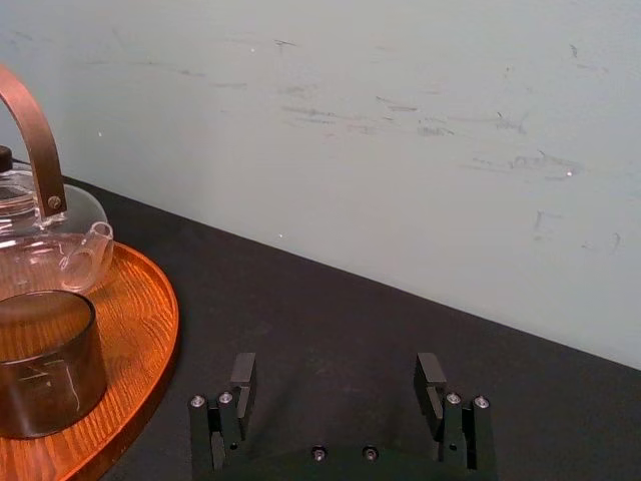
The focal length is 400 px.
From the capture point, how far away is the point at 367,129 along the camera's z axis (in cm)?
37.2

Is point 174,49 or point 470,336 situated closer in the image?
point 470,336

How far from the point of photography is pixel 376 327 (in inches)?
14.32

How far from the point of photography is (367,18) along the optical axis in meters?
0.334

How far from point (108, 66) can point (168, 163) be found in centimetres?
13.5

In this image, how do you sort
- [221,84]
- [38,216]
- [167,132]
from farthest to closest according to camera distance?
[167,132]
[221,84]
[38,216]

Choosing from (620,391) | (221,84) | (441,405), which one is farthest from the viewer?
(221,84)

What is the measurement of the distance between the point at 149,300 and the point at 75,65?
0.355 meters

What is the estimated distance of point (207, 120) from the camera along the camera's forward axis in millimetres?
446

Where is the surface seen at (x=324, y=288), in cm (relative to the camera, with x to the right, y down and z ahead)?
(0.1, 4.3, 41.1)

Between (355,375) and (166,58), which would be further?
(166,58)

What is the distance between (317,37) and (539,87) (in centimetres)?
19.3

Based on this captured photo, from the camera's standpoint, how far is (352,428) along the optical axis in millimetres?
264

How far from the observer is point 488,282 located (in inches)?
14.90

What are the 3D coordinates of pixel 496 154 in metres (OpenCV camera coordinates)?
(0.147, -0.078, 0.332)

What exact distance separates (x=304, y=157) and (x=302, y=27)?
12.0 centimetres

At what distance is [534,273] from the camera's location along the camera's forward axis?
0.356 metres

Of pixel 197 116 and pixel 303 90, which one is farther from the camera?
pixel 197 116

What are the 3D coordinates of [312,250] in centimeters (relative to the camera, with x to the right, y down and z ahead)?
(-1.1, 0.4, 45.4)

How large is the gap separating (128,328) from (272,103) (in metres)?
0.253

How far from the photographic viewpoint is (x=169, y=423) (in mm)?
251

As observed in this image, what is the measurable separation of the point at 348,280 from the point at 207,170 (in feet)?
0.703

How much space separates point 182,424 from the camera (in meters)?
0.251
